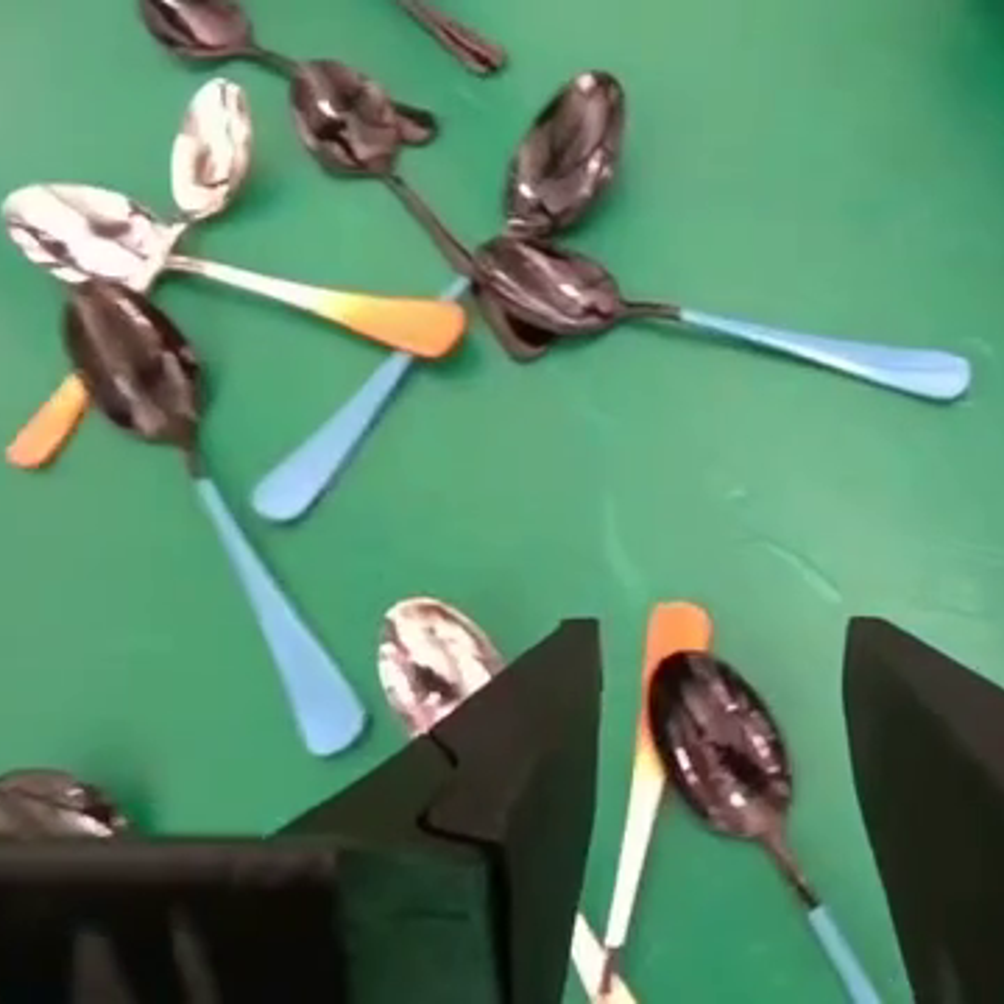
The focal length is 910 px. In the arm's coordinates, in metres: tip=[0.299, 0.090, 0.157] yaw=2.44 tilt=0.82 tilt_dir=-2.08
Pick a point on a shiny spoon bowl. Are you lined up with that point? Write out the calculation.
Shiny spoon bowl: pixel (726, 748)
Going straight down, the gripper lands at: (781, 815)
Error right in the picture ≈ -0.014 m
Error up in the picture ≈ 0.016 m
Picture right, in the arm's axes = (cos(yaw), sin(yaw)) = (cos(2.44), sin(2.44)) = (-0.764, 0.645)
Picture up, in the arm's axes = (-sin(yaw), cos(yaw)) = (-0.645, -0.764)
Move = error right * picture right + error up * picture up = -0.014 * (-0.764, 0.645) + 0.016 * (-0.645, -0.764) = (0.000, -0.021) m
New position = tip + move = (0.299, 0.090) + (0.000, -0.021) = (0.299, 0.069) m
Distance to move = sqrt(0.000^2 + (-0.021)^2) = 0.021 m
Lined up (within 0.02 m)? 0.021 >= 0.02, so no
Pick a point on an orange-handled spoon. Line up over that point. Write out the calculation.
Orange-handled spoon: pixel (679, 628)
Going straight down, the gripper lands at: (781, 815)
Error right in the picture ≈ -0.026 m
Error up in the picture ≈ 0.054 m
Picture right, in the arm's axes = (cos(yaw), sin(yaw)) = (cos(2.44), sin(2.44)) = (-0.764, 0.645)
Picture up, in the arm's axes = (-sin(yaw), cos(yaw)) = (-0.645, -0.764)
Move = error right * picture right + error up * picture up = -0.026 * (-0.764, 0.645) + 0.054 * (-0.645, -0.764) = (-0.015, -0.058) m
New position = tip + move = (0.299, 0.090) + (-0.015, -0.058) = (0.284, 0.032) m
Distance to move = sqrt((-0.015)^2 + (-0.058)^2) = 0.060 m
Lined up before the move (within 0.02 m)? 0.060 >= 0.02, so no
